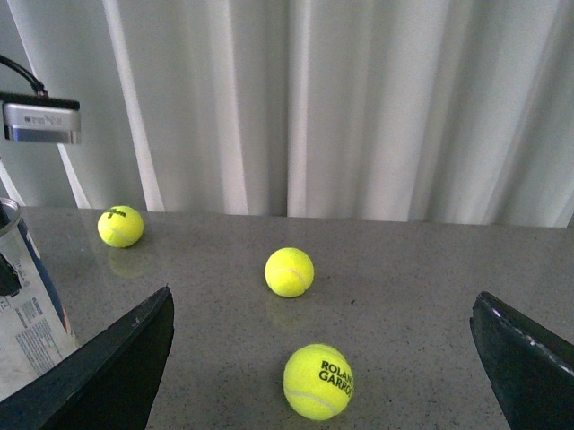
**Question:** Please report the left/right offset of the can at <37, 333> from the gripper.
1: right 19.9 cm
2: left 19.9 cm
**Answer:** 2

